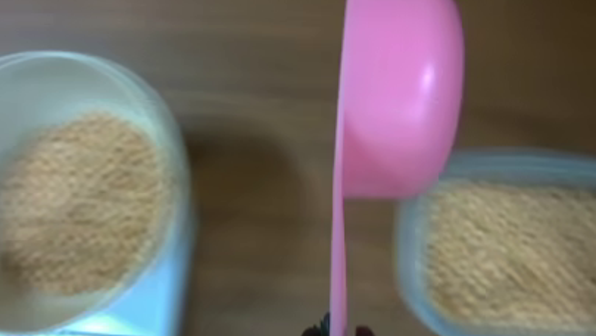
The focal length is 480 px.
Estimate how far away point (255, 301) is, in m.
0.357
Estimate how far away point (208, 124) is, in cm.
38.6
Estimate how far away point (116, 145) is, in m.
0.330
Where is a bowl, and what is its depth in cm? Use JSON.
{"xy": [28, 92], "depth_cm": 31.5}
